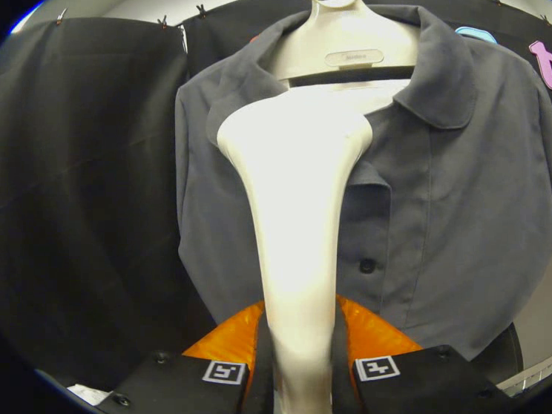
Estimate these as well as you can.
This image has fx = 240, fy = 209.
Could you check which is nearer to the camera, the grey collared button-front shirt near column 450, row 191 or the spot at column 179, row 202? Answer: the grey collared button-front shirt near column 450, row 191
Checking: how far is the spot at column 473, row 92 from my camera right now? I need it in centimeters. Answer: 12.6 centimeters
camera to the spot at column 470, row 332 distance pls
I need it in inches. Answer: 6.9 inches
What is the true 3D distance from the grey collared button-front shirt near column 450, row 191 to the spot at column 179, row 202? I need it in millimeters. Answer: 292 millimeters
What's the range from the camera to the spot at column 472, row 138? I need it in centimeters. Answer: 14.2 centimeters
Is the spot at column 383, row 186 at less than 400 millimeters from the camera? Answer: yes
